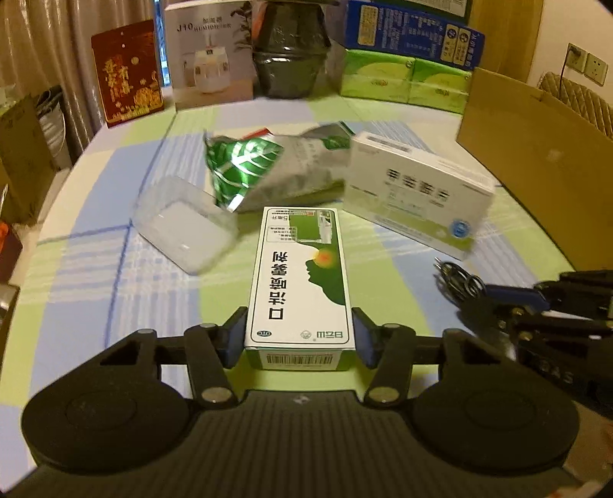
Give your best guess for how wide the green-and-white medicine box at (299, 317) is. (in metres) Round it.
about 0.05 m
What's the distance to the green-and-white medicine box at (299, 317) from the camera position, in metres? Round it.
about 0.14 m
